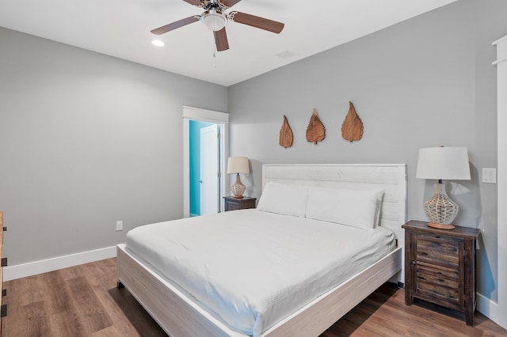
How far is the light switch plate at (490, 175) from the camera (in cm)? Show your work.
Opposite edges: (489, 167), (489, 183)
Real span ≈ 12.9 cm
Apparent span = 183 - 167 = 16 px
Focal length ≈ 260 px
Depth = focal length * real span / apparent span = 260 * 12.9 / 16 = 209.6 cm
